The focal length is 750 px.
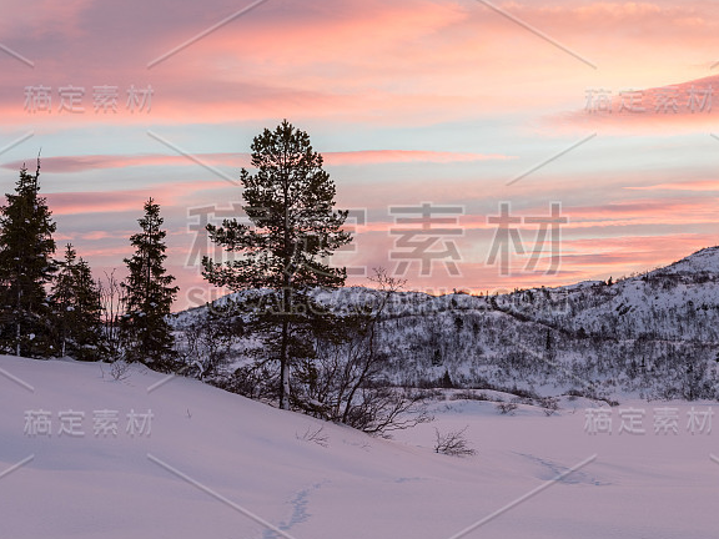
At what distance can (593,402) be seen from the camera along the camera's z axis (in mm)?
48257

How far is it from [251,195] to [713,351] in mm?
61338

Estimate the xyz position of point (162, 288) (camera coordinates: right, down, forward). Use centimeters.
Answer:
(-928, 91, 3558)

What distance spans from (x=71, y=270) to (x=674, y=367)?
2018 inches

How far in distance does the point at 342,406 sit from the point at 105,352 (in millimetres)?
12871

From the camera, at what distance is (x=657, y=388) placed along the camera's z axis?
58.9 metres

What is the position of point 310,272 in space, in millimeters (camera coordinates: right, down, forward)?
(-1638, 101, 24957)

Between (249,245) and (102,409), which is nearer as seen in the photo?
(102,409)

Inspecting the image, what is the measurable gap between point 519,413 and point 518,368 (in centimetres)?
3392

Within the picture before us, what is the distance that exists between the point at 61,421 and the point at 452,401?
3453 centimetres

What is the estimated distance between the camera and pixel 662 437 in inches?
1242

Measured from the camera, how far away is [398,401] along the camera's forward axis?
89.6ft

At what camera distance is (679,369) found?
6443cm

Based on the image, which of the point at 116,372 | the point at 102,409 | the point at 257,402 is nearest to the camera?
the point at 102,409

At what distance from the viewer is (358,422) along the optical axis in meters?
25.9

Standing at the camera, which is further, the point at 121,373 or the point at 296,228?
the point at 296,228

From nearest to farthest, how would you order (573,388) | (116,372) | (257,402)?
(116,372) → (257,402) → (573,388)

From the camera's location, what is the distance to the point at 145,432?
1375 centimetres

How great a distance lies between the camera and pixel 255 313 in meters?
24.6

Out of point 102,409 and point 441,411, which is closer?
point 102,409

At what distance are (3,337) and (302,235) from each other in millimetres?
12256

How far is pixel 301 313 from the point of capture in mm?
24668

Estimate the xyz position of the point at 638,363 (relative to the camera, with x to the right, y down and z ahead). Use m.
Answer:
(26.09, 8.81, 69.83)
